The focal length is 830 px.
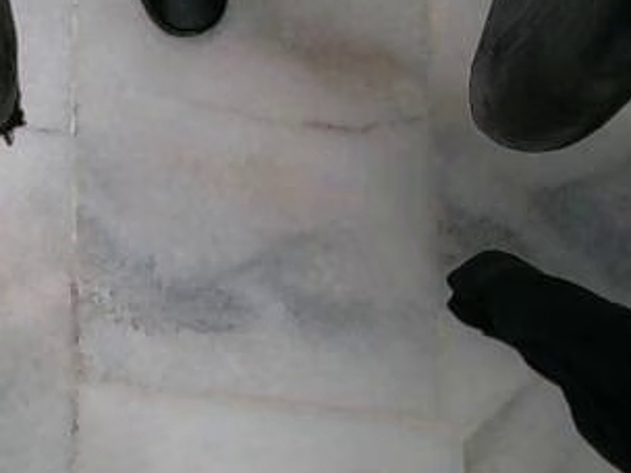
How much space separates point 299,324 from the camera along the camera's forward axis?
2.126 ft

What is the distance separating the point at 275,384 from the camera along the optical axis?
647 millimetres

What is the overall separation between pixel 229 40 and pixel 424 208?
0.661 ft

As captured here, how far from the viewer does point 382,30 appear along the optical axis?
64.3 centimetres

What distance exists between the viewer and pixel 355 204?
0.651m

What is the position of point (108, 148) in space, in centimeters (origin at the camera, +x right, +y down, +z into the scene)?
(-15.4, -6.6, 60.1)

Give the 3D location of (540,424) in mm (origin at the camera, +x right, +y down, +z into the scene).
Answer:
(183, 154, 708)

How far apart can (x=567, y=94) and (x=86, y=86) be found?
547 mm

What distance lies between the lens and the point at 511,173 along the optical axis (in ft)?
2.233

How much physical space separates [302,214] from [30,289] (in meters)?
0.212

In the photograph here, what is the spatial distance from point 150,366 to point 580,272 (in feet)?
1.171

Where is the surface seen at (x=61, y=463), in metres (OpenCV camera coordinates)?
(-0.191, 0.171, 0.611)

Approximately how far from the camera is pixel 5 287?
0.592 metres

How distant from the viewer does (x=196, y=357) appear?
2.064 ft

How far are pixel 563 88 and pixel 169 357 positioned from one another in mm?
561

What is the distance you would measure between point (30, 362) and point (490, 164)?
15.32 inches

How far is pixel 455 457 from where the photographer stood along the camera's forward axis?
691 mm

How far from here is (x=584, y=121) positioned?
0.320ft
